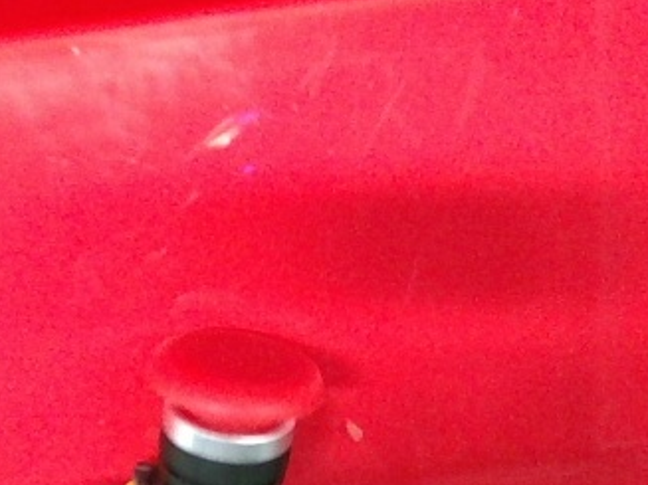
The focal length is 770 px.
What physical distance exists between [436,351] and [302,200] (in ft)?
0.160

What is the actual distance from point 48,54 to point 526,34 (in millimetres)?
102

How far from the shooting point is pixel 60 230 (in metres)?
0.174

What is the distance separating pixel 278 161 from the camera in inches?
6.87

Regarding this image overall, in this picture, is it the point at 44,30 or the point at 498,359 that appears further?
the point at 498,359

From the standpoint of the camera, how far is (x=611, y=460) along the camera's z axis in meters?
0.195

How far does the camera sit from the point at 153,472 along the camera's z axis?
17.9 centimetres

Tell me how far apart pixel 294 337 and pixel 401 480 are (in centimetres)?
4.7

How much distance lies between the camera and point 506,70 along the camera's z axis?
174mm

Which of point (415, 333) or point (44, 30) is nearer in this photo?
point (44, 30)

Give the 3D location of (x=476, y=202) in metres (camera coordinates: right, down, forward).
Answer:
(0.034, -0.008, 0.179)

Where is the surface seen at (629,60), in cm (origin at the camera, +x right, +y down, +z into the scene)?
(6.4, -3.8, 17.5)

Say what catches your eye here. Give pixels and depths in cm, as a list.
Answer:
- red tray (547, 191): 17.9 cm
- red button (215, 476): 15.6 cm

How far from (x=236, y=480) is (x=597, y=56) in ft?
0.387

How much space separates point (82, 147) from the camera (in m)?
0.171

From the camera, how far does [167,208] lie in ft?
0.574

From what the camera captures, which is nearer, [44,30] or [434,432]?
[44,30]

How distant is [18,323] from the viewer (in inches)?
7.00
